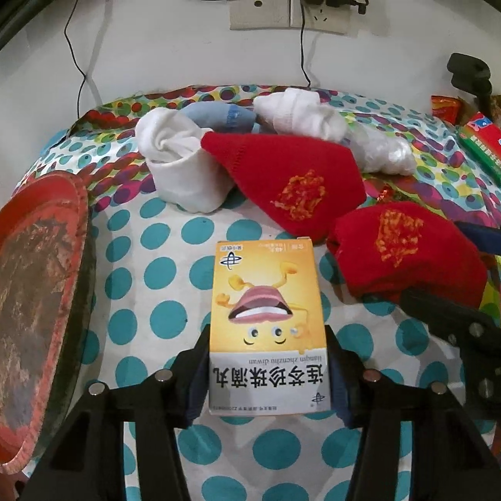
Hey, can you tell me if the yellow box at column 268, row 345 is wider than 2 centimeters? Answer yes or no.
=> Yes
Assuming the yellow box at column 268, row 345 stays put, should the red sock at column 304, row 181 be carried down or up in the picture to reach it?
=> Down
